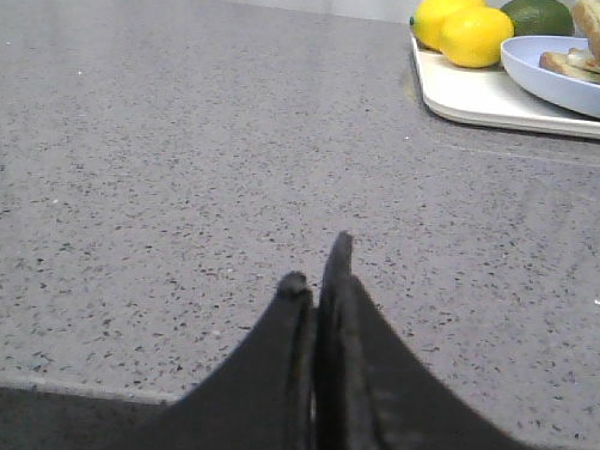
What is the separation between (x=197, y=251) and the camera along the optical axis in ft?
0.867

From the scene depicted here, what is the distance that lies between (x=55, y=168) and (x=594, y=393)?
27.5 cm

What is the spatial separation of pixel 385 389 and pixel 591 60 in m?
0.478

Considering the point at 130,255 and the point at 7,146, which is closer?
the point at 130,255

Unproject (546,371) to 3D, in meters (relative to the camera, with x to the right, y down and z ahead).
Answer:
(0.090, 0.053, 0.216)

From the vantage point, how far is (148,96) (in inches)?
16.81

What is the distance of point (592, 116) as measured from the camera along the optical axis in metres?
0.429

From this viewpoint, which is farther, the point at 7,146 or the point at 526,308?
the point at 7,146

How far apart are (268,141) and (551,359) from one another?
0.716ft

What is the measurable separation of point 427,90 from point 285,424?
16.30 inches

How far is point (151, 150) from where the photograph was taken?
1.151ft

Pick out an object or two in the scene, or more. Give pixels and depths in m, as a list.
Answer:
- dark green lime (538,13): 0.568 m

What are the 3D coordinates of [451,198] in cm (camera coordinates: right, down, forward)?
(8.5, -1.5, 32.5)

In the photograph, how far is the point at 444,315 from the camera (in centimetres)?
23.8

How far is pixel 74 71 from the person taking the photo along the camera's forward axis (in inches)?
18.10

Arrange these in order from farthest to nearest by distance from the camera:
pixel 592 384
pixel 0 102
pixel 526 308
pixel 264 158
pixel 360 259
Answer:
pixel 0 102
pixel 264 158
pixel 360 259
pixel 526 308
pixel 592 384

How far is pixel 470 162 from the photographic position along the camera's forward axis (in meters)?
0.370

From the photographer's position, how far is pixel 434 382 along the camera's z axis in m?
0.081
